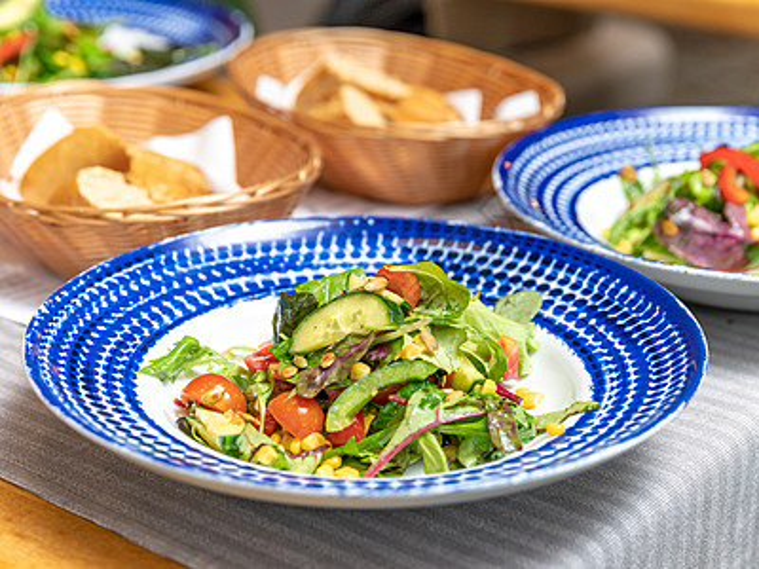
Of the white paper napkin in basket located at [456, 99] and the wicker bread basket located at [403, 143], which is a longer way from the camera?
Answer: white paper napkin in basket
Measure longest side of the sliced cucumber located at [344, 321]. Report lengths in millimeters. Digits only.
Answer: 46
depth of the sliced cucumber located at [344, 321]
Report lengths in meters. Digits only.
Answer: 0.699
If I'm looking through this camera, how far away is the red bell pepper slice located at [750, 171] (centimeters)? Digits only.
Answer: 87.8
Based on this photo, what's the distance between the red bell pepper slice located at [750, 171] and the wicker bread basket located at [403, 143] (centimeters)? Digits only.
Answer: 19.4
